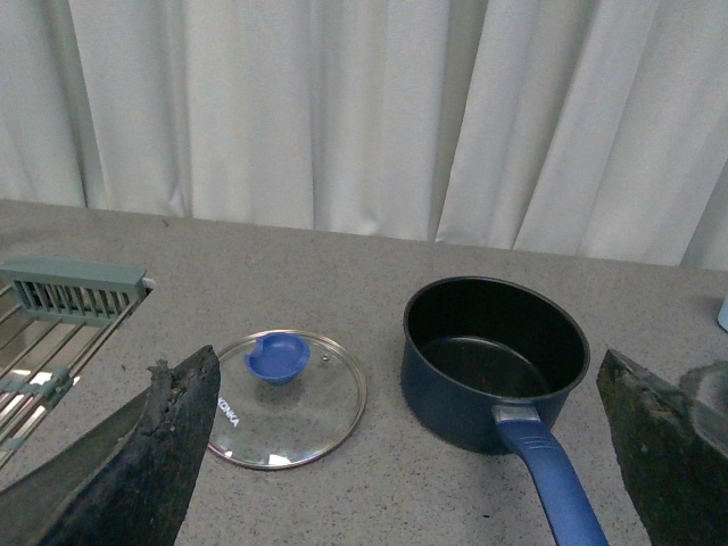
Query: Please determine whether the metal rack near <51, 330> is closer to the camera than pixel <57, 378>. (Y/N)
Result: N.
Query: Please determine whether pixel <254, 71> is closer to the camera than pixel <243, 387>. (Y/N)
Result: N.
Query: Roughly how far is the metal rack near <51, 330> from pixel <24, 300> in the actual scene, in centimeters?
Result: 7.2
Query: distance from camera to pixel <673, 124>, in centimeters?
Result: 59.6
